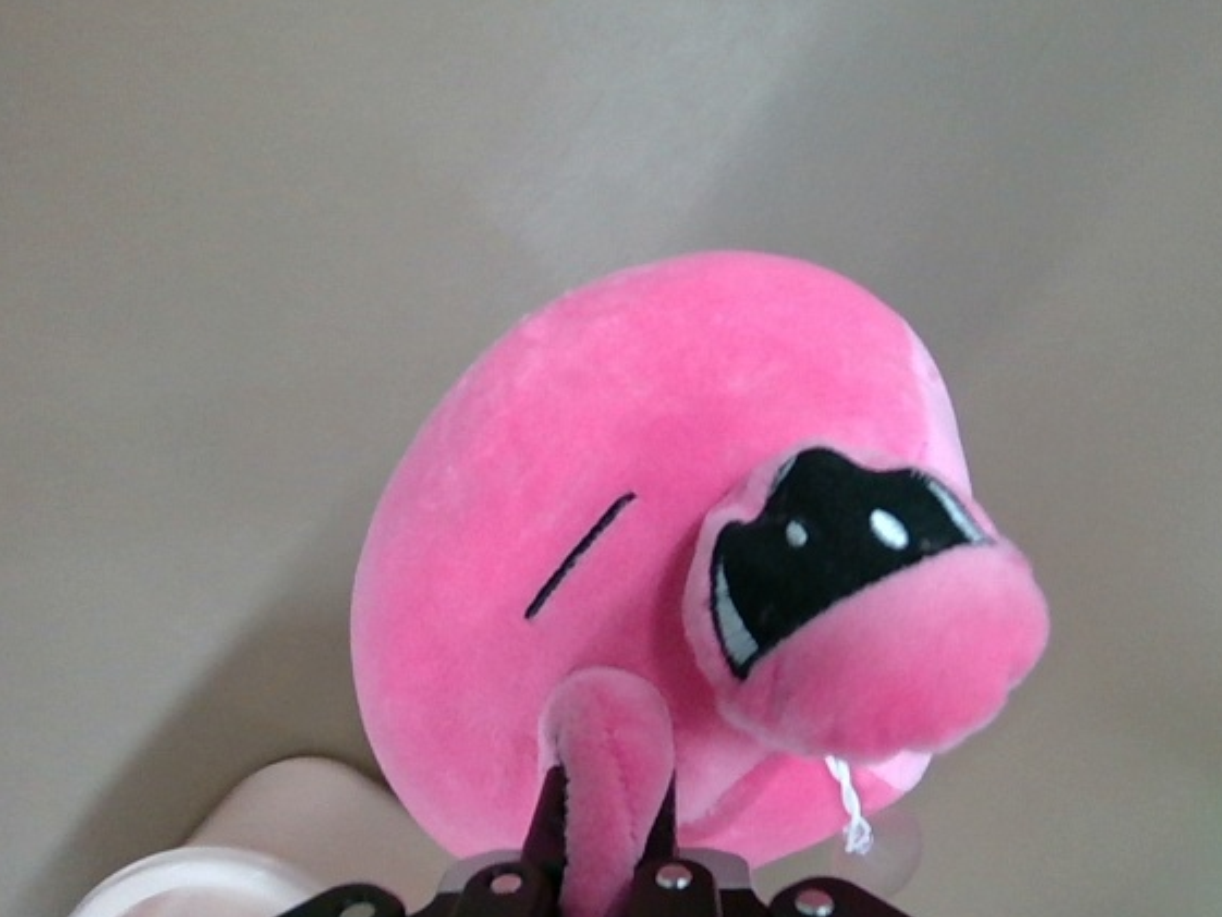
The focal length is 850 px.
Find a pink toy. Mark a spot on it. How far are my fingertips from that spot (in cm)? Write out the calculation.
Where the fingertips would meet: at (609, 813), depth ≈ 16.4 cm
Pink toy: at (682, 536), depth ≈ 17.0 cm
Forward = object depth − fingertip depth = 17.0 − 16.4 = 0.6 cm
Right of the fingertips ≈ 1.4 cm
Down from the fingertips ≈ -5.4 cm
Distance = √(forward² + right² + down²) = √(0.6² + 1.4² + (-5.4)²) = 5.6 cm
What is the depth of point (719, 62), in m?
0.42
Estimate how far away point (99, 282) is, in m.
0.42
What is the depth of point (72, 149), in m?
0.41
